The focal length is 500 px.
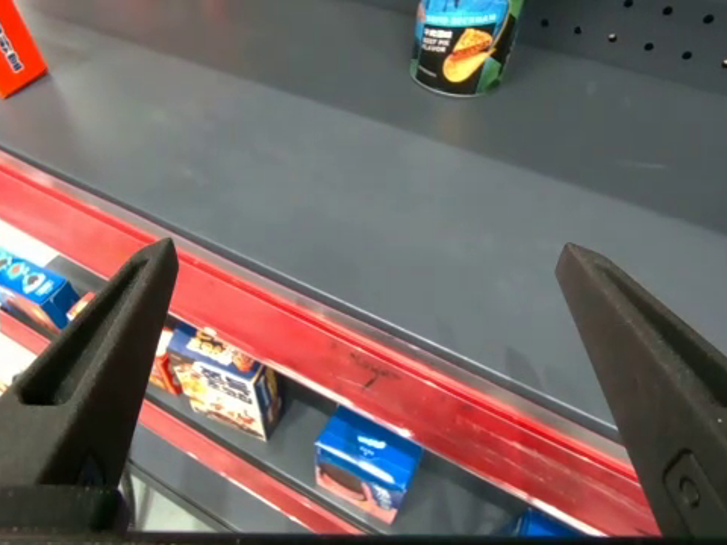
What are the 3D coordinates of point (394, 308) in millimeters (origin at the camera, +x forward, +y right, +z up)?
(258, 15, -18)

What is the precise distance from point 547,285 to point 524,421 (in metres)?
0.076

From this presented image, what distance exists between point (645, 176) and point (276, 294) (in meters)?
0.259

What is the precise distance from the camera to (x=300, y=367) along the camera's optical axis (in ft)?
0.936

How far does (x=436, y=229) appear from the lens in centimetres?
29.4

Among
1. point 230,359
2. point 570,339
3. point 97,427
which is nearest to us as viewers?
point 97,427

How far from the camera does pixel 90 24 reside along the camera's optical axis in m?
0.402

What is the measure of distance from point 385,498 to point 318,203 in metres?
0.317

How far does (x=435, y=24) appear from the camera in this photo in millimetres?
330

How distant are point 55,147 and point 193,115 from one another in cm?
8.9

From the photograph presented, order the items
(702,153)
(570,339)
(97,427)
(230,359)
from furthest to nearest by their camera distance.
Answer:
1. (230,359)
2. (702,153)
3. (570,339)
4. (97,427)

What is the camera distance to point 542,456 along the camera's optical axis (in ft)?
0.821

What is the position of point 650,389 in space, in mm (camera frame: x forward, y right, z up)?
(94, 53, -22)

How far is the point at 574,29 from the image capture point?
15.73 inches

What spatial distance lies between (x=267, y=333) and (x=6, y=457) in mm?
219

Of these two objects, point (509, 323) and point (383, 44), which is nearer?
point (509, 323)

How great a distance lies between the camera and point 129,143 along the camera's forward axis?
0.312 metres

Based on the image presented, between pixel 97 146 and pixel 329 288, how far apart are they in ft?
0.601

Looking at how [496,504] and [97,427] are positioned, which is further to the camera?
[496,504]

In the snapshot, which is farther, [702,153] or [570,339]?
[702,153]

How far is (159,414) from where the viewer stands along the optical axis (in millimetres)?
614

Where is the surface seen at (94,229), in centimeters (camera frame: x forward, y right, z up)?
(28.9, -16.2, 2.6)

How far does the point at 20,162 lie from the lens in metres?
0.290
